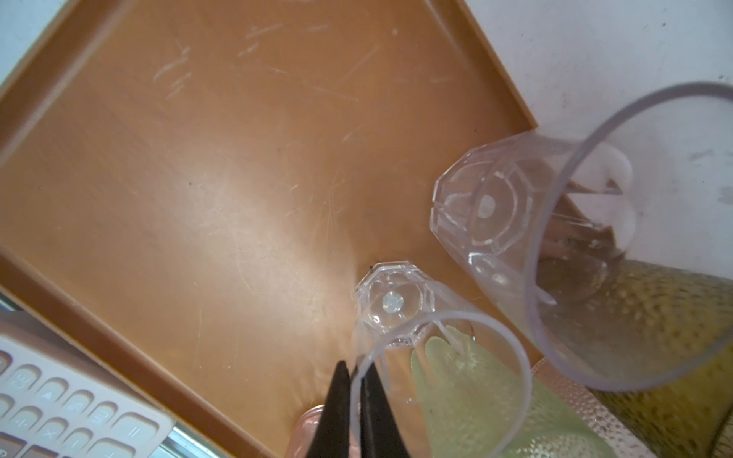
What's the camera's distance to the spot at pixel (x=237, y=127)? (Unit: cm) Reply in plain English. The depth of the spot at pixel (x=237, y=127) is 13.7 centimetres.
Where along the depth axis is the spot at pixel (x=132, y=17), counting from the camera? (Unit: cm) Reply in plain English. The camera sees the spot at pixel (x=132, y=17) at a depth of 12.3 centimetres.
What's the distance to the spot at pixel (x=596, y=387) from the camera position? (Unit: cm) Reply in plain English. The camera is separated from the spot at pixel (x=596, y=387) by 7.8 centimetres.
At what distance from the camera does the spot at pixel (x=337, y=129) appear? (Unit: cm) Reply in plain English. Along the camera's viewing axis, the spot at pixel (x=337, y=129) is 14.1 centimetres out.
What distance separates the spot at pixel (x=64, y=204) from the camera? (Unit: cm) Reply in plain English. The spot at pixel (x=64, y=204) appears at a camera distance of 13.9 centimetres.
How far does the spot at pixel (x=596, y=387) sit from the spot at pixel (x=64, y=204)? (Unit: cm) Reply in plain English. A straight line from the spot at pixel (x=64, y=204) to the spot at pixel (x=596, y=387) would be 24.5 centimetres long.
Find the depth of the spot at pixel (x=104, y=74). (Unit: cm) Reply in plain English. Measured from the camera, the spot at pixel (x=104, y=74) is 12.7 centimetres away.
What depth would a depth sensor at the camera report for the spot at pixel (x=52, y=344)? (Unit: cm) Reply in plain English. The distance between the camera and the spot at pixel (x=52, y=344) comes out to 14.3 centimetres.
